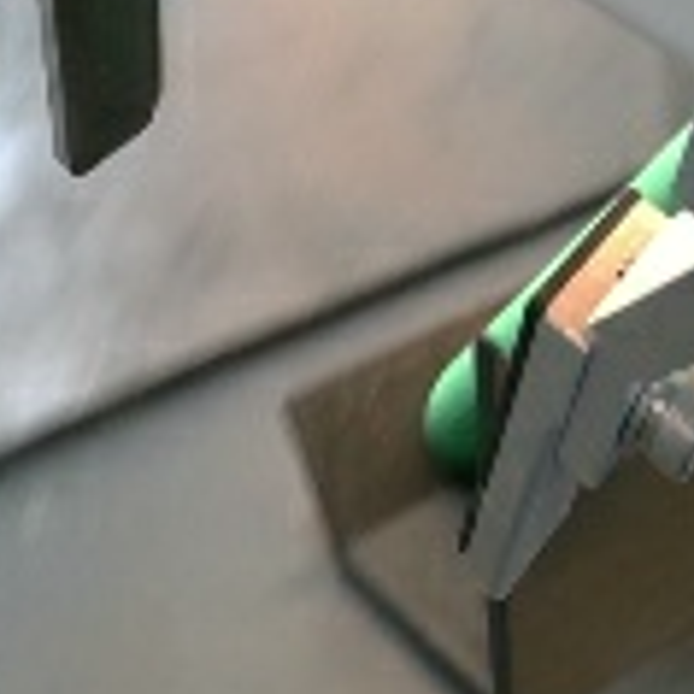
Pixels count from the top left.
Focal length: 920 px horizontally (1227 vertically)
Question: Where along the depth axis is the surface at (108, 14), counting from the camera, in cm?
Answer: 14.2 cm

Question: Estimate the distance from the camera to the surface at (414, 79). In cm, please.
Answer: 50.3 cm

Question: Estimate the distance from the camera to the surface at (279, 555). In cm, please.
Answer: 29.2 cm

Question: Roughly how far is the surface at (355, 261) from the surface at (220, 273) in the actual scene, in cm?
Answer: 6.6 cm

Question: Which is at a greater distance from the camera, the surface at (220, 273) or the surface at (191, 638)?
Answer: the surface at (220, 273)

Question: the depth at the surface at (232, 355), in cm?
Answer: 41.6 cm

